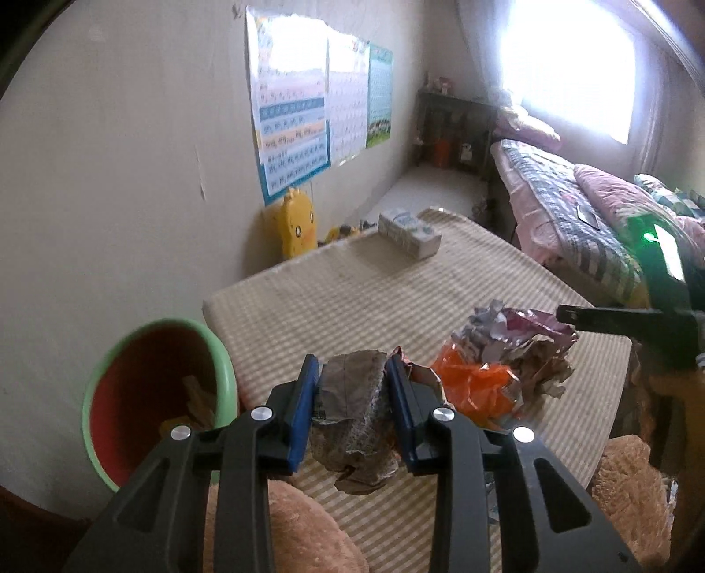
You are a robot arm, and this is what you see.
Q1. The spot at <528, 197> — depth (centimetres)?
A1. 72.1

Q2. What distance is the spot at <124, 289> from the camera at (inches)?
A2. 14.8

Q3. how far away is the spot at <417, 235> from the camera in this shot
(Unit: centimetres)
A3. 42.6

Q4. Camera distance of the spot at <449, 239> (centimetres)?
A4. 49.3

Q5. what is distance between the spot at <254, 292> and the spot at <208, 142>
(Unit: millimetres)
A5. 368

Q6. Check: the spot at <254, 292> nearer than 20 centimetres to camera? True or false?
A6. False.

